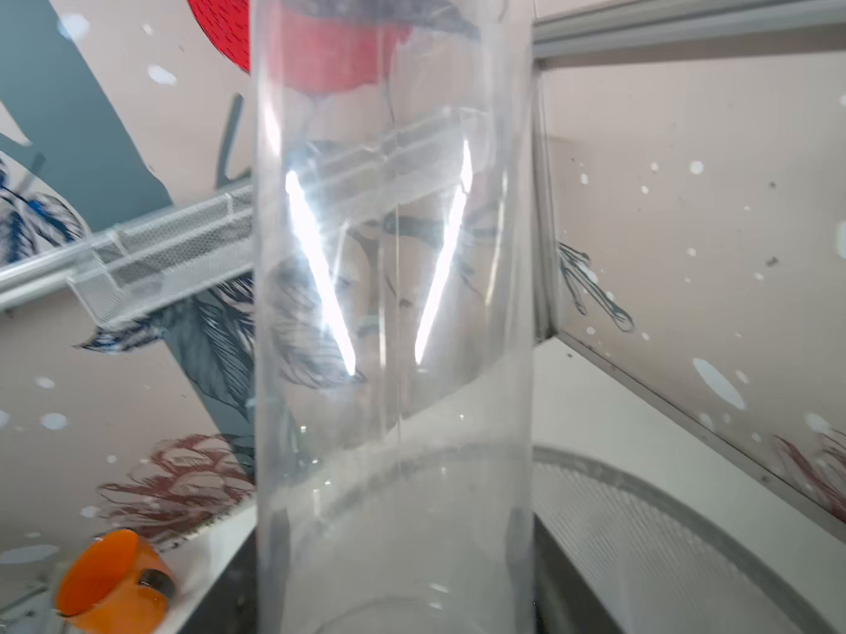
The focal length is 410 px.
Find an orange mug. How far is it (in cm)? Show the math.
Position in the image: (115, 594)
Opposite edges: (77, 559), (162, 619)
Size in pixels = √((162 - 77)² + (619 - 559)²) = 104 px
Physical size ≈ 11.4 cm
Distance from the camera = focal length × physical size / size in pixels = 410 × 11.4 / 104 = 44.9 cm
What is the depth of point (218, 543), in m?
0.535
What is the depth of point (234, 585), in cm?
7.1
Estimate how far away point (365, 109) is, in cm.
6.6
